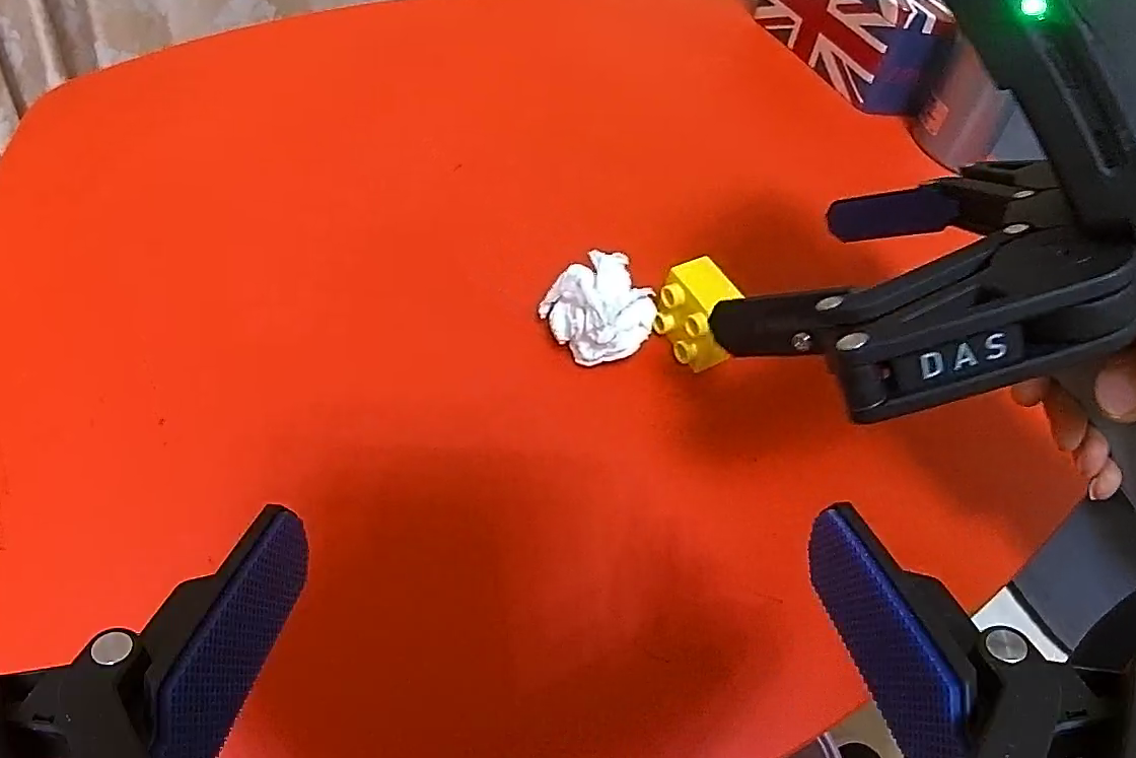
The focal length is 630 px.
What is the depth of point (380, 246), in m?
0.268
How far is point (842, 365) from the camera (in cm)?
12.8
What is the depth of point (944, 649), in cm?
6.4
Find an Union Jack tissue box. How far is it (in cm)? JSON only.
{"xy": [881, 43], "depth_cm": 37.5}
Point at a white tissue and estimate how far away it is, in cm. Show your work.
Position in the image: (593, 313)
Endpoints: (569, 266), (632, 354)
Size in pixels = sqrt((632 - 569)**2 + (354 - 266)**2) = 108 px
Real size ~ 4.1 cm
Depth = focal length * real size / size in pixels = 630 * 4.1 / 108 = 23.9 cm
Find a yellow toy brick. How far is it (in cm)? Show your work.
Position in the image: (695, 285)
Endpoints: (685, 364), (708, 258)
Size in pixels = sqrt((708 - 685)**2 + (364 - 258)**2) = 108 px
Real size ~ 4.3 cm
Depth = focal length * real size / size in pixels = 630 * 4.3 / 108 = 25.1 cm
